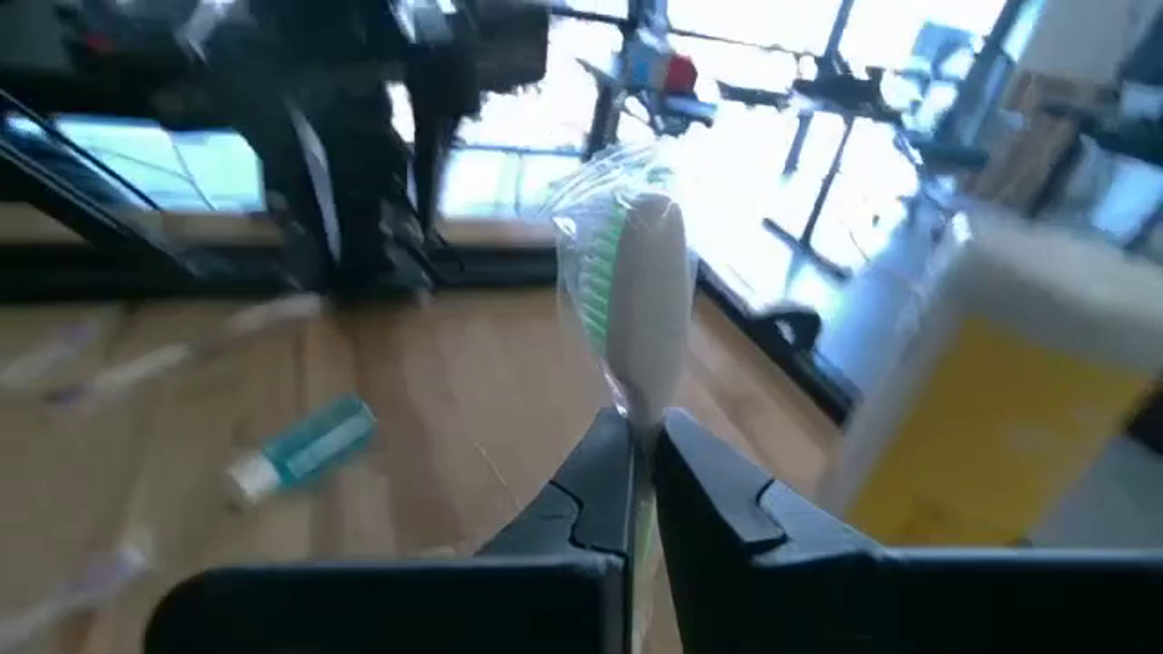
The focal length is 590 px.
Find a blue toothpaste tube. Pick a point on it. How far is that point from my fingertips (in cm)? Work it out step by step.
Where the fingertips would meet: at (650, 426), depth ~ 10.9 cm
Blue toothpaste tube: at (317, 444), depth ~ 35.9 cm
Forward = object depth - fingertip depth = 35.9 - 10.9 = 25.0 cm
Right of the fingertips ~ -17.9 cm
Down from the fingertips ~ 5.4 cm
Straight-line distance = sqrt(forward**2 + right**2 + down**2) = sqrt(25.0**2 + (-17.9)**2 + 5.4**2) = 31.2 cm
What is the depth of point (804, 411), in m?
0.507
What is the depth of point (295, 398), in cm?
40.3
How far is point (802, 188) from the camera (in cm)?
368.6
